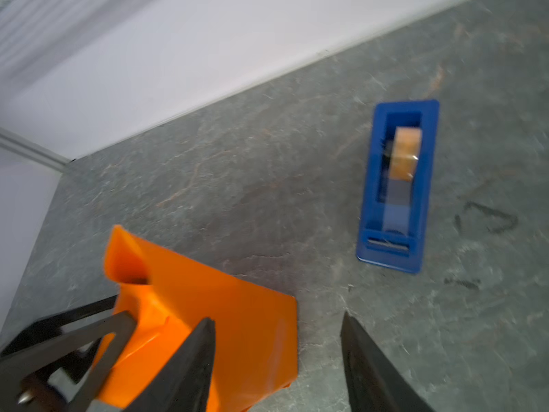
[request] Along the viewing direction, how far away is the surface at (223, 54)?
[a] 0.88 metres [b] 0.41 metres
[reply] [b]
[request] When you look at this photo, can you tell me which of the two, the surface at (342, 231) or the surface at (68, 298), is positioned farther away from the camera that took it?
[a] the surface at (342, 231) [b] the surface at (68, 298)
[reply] [b]
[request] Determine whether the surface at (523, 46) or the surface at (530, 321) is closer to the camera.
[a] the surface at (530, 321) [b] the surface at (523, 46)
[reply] [a]
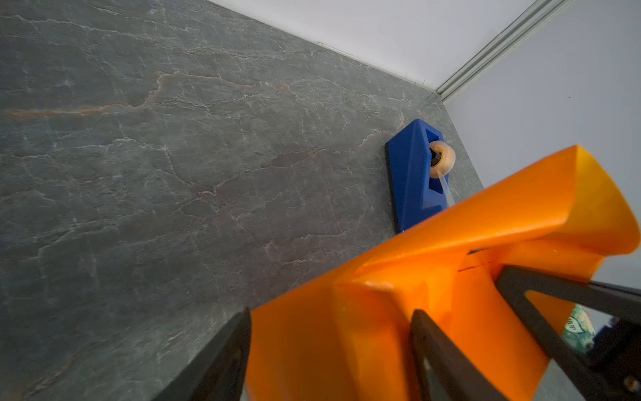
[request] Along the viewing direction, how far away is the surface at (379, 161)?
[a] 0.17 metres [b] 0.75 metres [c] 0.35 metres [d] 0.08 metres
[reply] [c]
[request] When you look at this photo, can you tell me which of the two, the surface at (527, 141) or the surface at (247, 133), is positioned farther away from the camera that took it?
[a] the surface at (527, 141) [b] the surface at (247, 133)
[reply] [a]
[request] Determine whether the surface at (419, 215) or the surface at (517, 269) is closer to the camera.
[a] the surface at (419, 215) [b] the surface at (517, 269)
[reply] [b]
